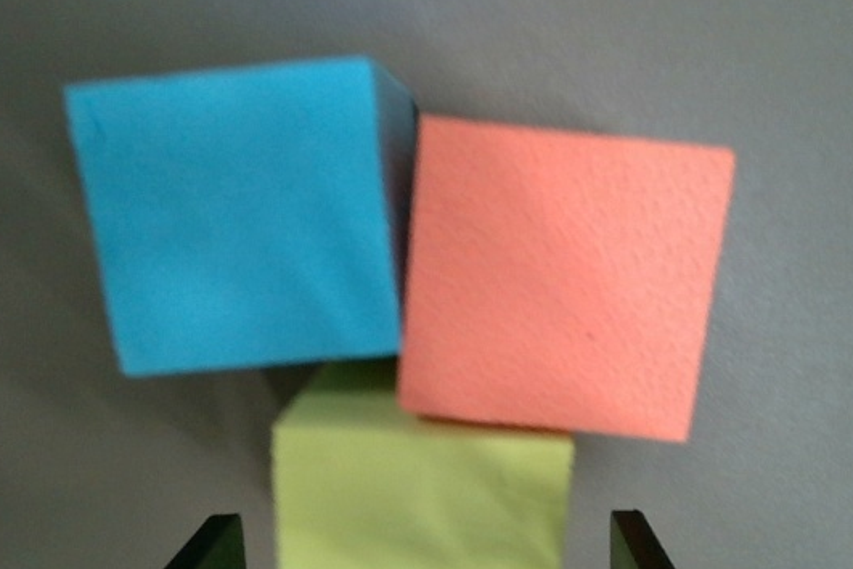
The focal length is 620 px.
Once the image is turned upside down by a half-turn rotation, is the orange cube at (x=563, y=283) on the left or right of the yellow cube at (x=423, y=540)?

Left

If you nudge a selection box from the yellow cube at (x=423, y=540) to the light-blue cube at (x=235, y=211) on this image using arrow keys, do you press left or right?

Left

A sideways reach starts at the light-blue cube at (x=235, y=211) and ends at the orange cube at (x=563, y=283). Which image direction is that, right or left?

Right

